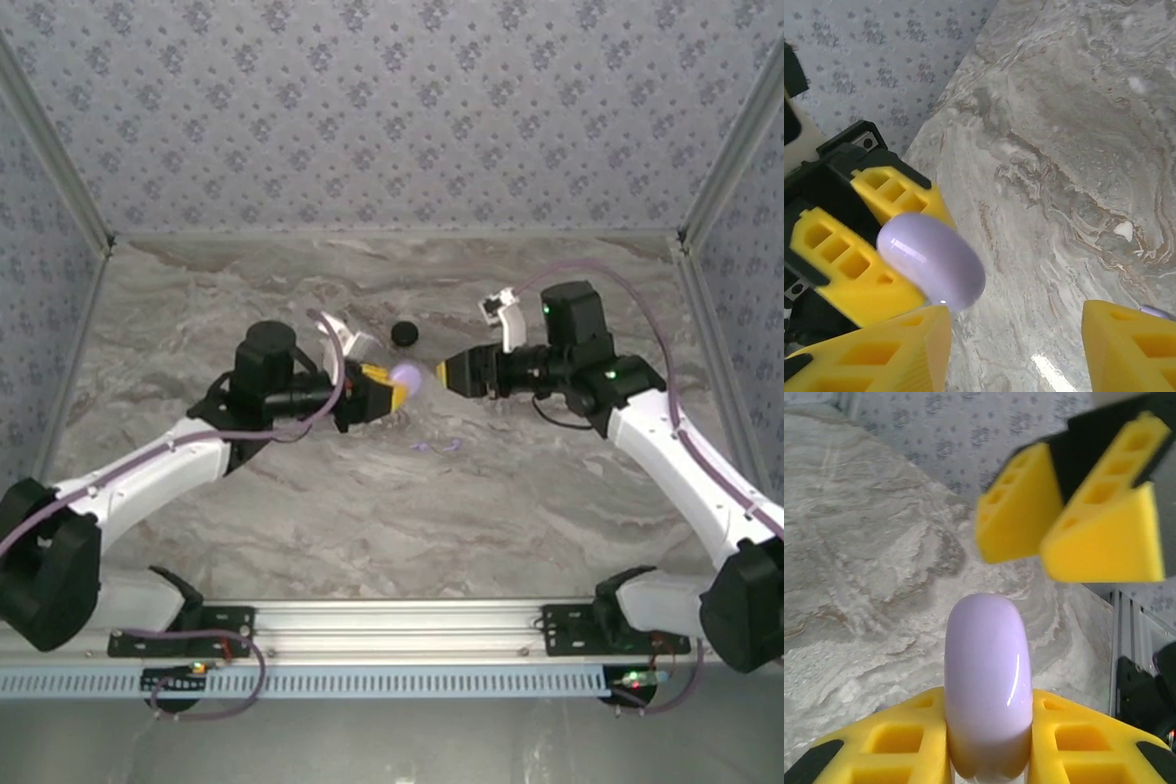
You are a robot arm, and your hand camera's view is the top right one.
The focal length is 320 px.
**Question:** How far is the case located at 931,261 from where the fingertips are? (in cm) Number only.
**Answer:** 4.0

